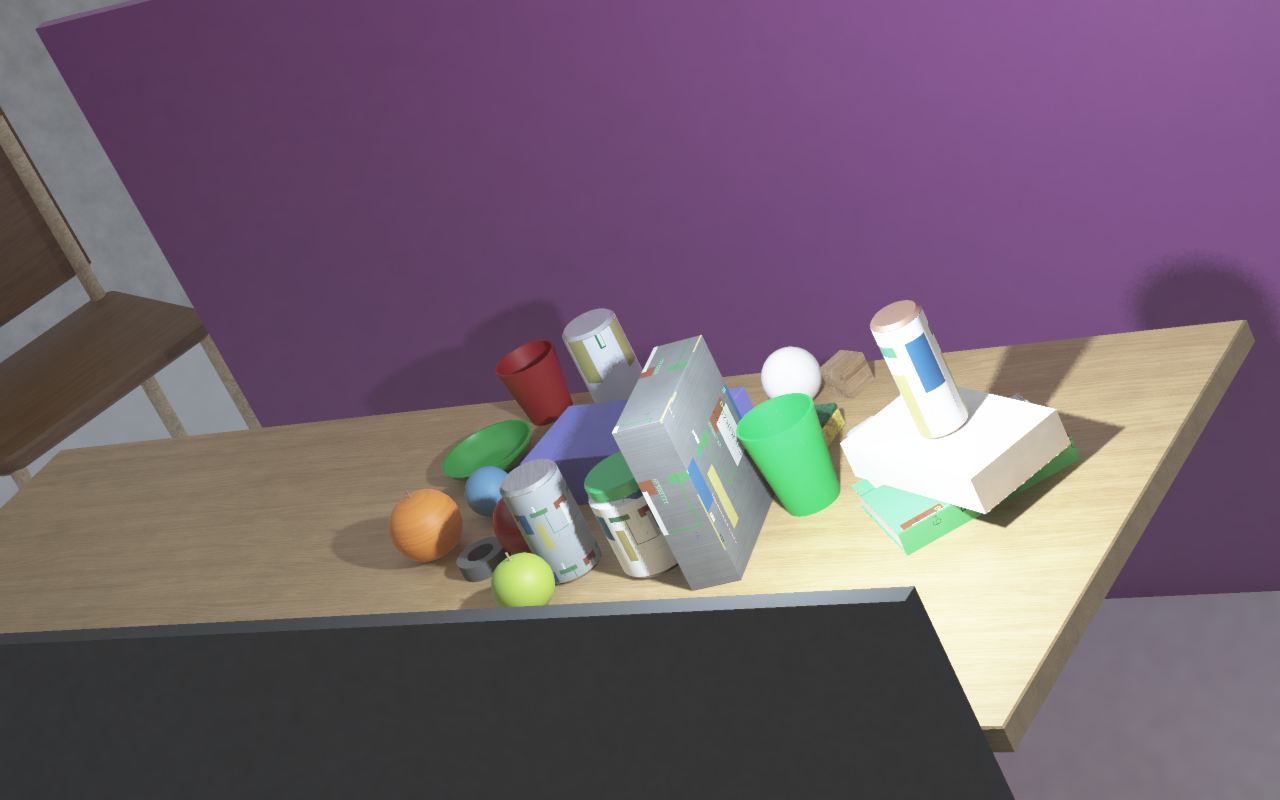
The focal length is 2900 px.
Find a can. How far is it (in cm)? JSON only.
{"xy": [550, 519], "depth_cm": 302.7}
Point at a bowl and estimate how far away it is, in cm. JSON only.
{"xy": [488, 449], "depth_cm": 342.1}
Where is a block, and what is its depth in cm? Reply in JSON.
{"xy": [846, 374], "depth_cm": 313.7}
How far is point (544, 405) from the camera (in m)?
3.411
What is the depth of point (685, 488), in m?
2.869
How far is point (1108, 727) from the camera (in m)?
3.496
